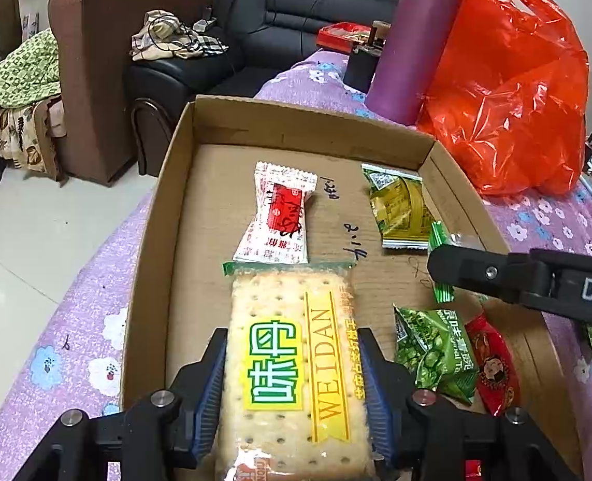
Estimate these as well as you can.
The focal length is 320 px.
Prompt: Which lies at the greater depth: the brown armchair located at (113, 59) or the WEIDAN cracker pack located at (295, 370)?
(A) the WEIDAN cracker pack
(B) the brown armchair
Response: B

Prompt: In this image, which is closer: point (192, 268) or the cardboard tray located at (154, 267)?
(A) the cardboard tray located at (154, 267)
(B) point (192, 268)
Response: A

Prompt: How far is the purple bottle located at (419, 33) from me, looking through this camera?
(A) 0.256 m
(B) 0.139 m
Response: A

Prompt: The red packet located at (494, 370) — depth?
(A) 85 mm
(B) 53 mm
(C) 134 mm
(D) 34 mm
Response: C

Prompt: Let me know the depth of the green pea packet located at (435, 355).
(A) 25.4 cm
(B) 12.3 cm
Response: B

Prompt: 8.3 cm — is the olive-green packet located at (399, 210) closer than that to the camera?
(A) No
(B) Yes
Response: A

